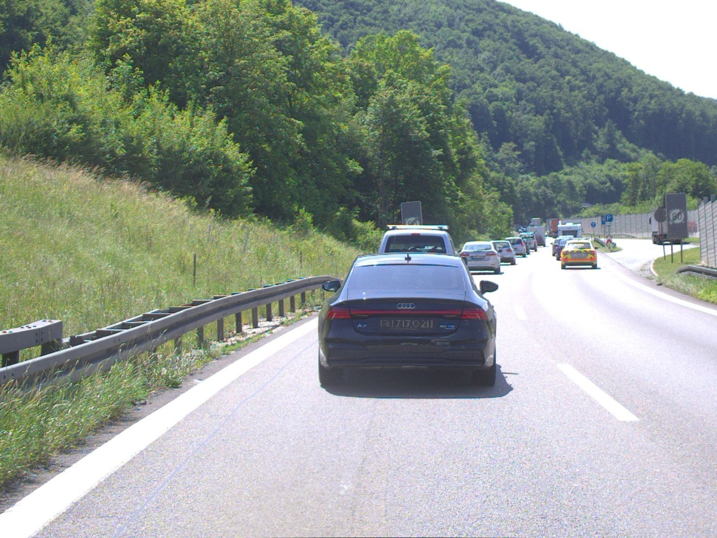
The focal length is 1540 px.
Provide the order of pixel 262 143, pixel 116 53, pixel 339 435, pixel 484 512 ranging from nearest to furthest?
pixel 484 512
pixel 339 435
pixel 262 143
pixel 116 53

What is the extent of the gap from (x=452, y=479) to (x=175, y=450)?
2445 millimetres

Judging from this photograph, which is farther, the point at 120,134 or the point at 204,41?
the point at 204,41

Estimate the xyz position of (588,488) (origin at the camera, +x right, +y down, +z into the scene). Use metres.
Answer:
(1.44, 1.36, 9.56)

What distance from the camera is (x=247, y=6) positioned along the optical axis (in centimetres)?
7740

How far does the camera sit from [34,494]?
9.29 m

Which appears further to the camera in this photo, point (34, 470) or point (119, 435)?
point (119, 435)

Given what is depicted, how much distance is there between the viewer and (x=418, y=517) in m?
8.62

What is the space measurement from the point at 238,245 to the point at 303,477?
131ft

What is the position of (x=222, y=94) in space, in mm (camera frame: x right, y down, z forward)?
(-6816, -8714, 77319)

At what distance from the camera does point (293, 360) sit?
20.1 m

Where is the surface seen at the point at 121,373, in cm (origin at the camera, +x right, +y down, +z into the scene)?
(-204, 90, 1330)

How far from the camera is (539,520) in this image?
8.57 meters

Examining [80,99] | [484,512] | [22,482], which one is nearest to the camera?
[484,512]

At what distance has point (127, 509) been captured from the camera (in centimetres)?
892

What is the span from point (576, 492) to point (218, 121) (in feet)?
196

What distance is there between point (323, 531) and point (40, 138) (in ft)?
175

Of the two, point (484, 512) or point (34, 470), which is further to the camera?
point (34, 470)

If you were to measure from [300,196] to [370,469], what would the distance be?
6953 centimetres

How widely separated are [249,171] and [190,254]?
2877 centimetres

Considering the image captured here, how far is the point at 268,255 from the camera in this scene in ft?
172

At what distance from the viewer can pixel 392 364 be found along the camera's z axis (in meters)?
15.2

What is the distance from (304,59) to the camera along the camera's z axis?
257ft
